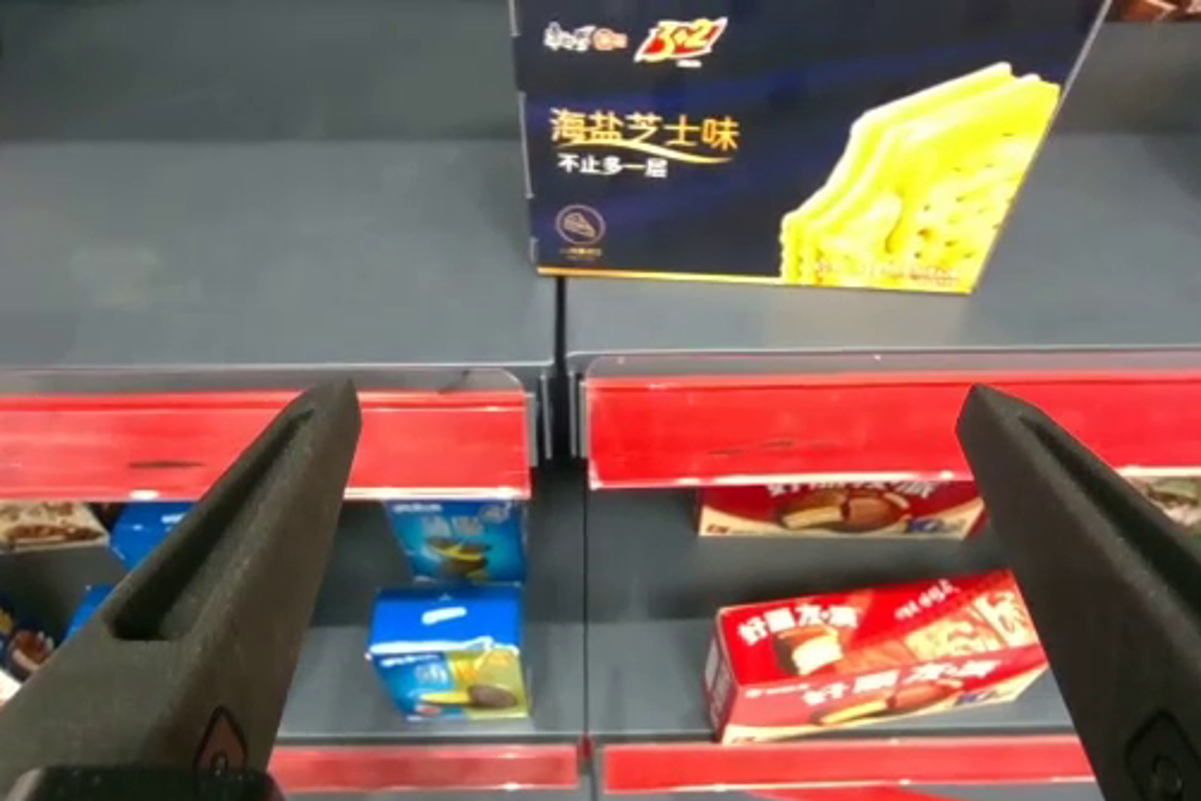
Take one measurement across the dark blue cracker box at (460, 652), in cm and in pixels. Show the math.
Actual size ≈ 9.6 cm
Edge pixels: (369, 656), (520, 651)
Size in the image = √((520 - 369)² + (656 - 651)²) = 151 px
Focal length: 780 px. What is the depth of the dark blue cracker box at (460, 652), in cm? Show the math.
Distance = focal length · actual size / size in the image = 780 · 9.6 / 151 = 49.6 cm
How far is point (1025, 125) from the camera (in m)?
0.228
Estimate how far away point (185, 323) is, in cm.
28.1
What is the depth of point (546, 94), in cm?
23.4
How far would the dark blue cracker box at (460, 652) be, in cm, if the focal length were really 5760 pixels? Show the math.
Distance = focal length · actual size / size in the image = 5760 · 9.6 / 151 = 366.2 cm
